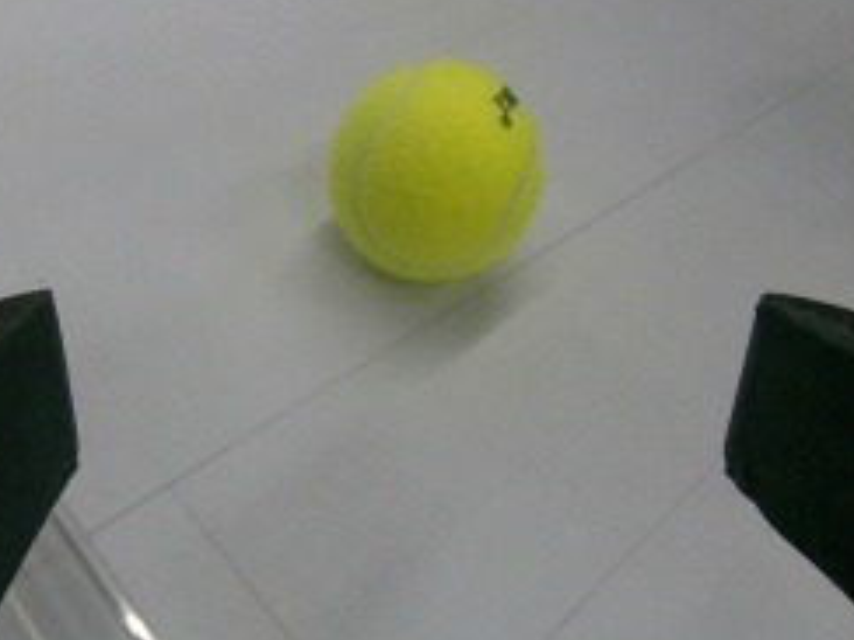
The z-distance from the camera to the yellow tennis ball at (439, 166) is twenty-one centimetres.
The estimated width of the yellow tennis ball at (439, 166) is six centimetres.
